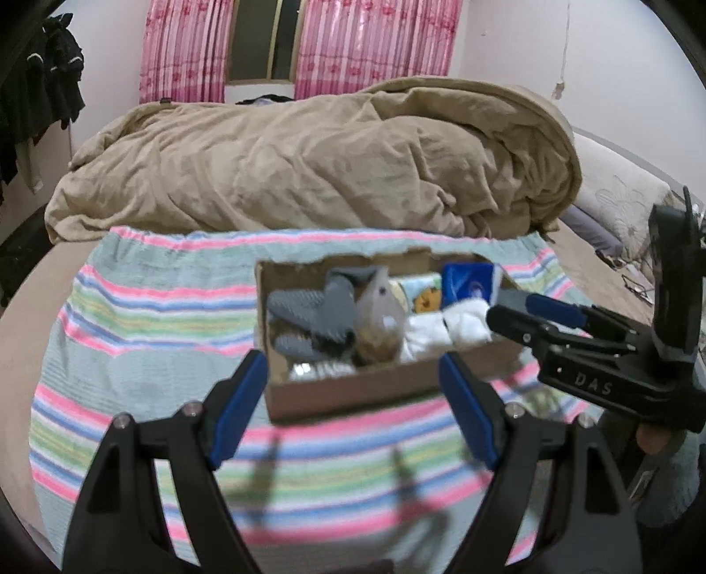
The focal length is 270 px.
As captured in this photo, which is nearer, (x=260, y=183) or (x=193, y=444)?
(x=193, y=444)

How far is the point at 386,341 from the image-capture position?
185mm

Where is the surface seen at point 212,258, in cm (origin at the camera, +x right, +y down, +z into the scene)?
(-17.9, -3.5, 31.9)

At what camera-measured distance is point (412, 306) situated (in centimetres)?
26.7

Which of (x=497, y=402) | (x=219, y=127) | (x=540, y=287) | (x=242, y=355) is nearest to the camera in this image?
(x=497, y=402)

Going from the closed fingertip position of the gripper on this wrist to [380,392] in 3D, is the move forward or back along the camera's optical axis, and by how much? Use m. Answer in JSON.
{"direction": "forward", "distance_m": 0.055}

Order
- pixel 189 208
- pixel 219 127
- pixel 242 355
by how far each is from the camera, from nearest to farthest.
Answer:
pixel 242 355, pixel 189 208, pixel 219 127

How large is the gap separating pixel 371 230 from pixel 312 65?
8.075 ft

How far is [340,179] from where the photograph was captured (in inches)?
15.36

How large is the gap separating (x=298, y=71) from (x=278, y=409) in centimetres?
272.8

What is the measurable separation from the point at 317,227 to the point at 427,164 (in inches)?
8.54

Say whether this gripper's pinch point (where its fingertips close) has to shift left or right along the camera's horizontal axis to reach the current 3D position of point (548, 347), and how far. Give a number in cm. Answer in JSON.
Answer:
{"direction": "right", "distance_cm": 10.1}

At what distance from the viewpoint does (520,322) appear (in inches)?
5.62

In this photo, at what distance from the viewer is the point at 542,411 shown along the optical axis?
207 millimetres

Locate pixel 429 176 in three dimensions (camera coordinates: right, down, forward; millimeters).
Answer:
(134, -186, 422)

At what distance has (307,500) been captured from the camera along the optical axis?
0.14 m

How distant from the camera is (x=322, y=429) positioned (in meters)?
0.18

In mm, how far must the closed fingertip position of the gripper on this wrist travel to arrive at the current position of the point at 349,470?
99

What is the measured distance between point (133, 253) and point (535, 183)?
0.72 meters

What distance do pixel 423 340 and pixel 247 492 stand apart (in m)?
0.18

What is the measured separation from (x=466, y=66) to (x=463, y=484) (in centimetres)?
332.0

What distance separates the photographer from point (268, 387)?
145 mm

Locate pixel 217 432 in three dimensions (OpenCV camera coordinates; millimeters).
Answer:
(-41, 45, 67)

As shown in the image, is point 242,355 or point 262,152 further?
point 262,152

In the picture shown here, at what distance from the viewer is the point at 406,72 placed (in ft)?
6.83

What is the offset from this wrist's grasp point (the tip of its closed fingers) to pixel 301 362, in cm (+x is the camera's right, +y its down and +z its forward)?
(-3.3, 1.8, 4.8)

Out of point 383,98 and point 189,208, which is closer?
point 189,208
